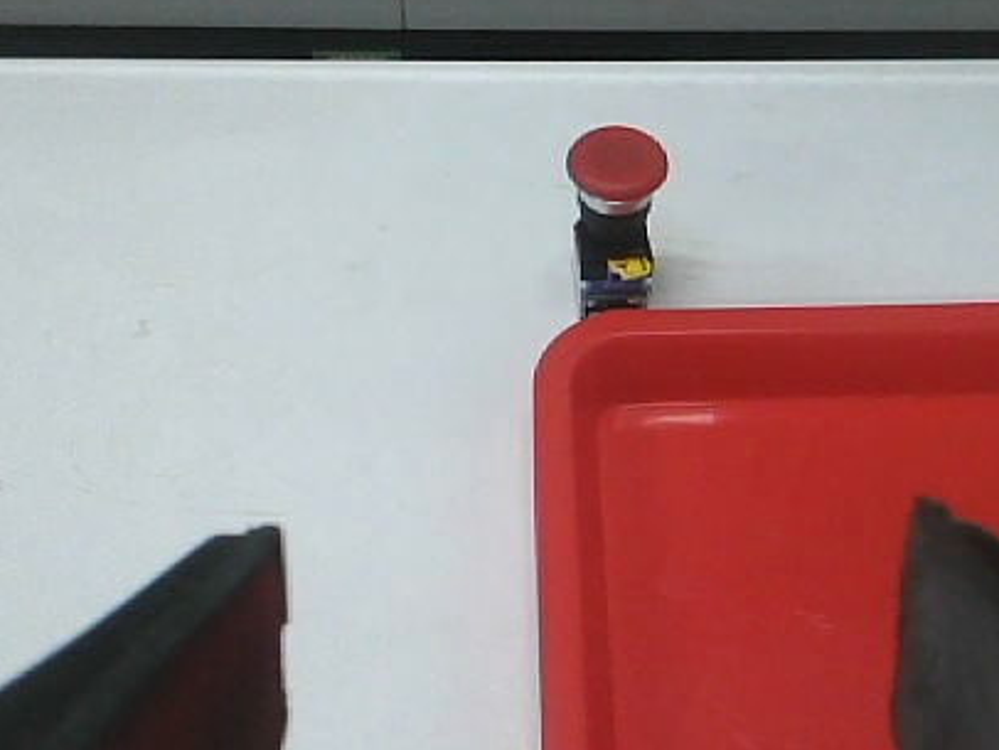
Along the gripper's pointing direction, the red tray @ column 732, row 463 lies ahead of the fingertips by 31.1 centimeters.
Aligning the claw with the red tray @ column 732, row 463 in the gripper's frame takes 5.8 centimeters right and 13.5 centimeters down.
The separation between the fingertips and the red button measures 35.3 centimeters.
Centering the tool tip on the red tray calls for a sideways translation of 5.8 centimeters right.
